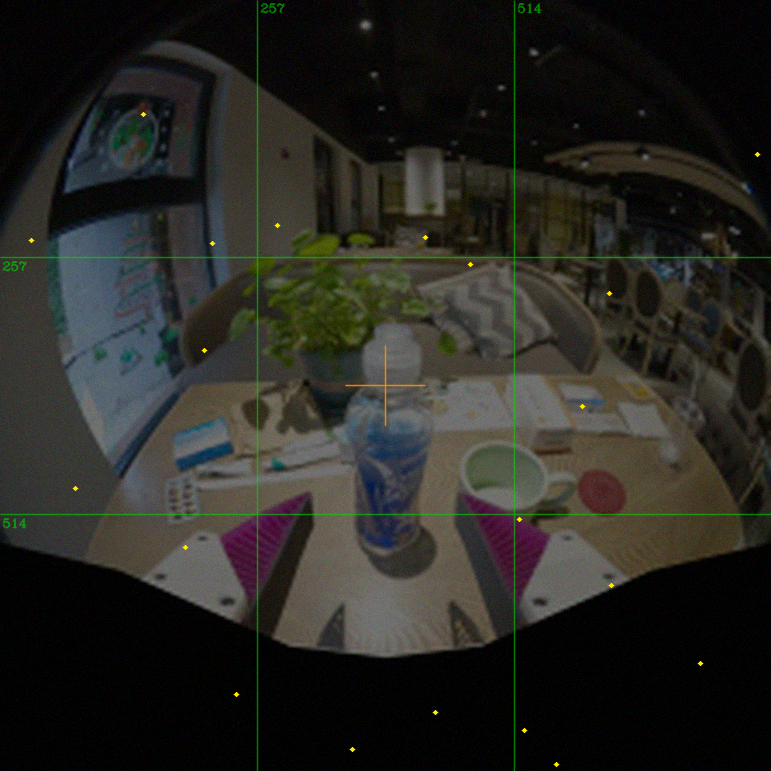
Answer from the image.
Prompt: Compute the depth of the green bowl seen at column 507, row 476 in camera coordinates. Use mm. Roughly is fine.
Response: Somewhere near 345mm.

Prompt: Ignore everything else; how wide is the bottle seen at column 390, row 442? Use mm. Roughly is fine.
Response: Something like 59mm.

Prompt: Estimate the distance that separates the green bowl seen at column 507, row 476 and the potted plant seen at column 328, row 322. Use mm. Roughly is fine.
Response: Close to 325mm.

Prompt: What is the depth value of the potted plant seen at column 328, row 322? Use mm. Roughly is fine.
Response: 427mm or so.

